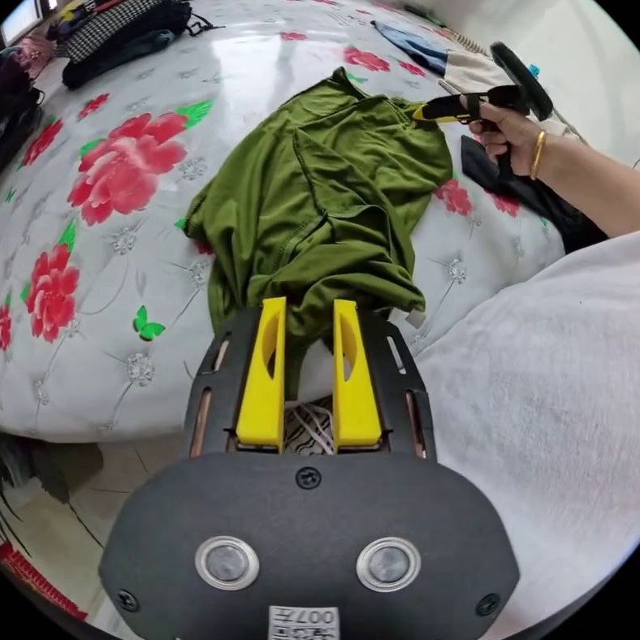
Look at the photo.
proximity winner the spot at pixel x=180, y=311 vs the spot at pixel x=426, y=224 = The spot at pixel x=180, y=311
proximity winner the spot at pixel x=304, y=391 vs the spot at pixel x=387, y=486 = The spot at pixel x=387, y=486
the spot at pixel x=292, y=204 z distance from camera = 0.258 metres
